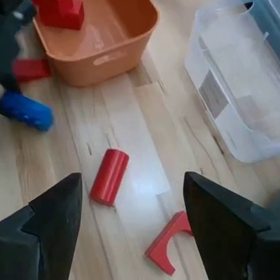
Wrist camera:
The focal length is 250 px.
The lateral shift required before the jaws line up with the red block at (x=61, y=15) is 0.077 m left.
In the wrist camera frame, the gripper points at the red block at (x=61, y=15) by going up.
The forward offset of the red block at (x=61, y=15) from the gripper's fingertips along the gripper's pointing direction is 0.307 m.
